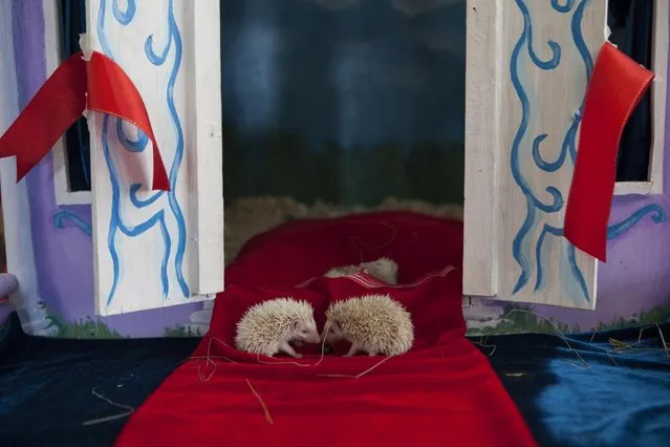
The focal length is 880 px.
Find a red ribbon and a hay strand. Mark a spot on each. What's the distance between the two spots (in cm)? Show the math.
Red ribbon: pixel (602, 147), depth ≈ 117.7 cm
Hay strand: pixel (109, 417), depth ≈ 109.6 cm
Gap across the image ≈ 72.7 cm
Depth gap = 117.7 - 109.6 = 8.1 cm
Total distance = sqrt(gap across the image^2 + depth gap^2) = sqrt(72.7^2 + 8.1^2) = 73.1 cm
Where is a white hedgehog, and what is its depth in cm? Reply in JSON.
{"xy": [370, 325], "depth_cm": 122.8}
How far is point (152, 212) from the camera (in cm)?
128.9
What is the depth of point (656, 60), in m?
1.407
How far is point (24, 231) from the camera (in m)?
1.476
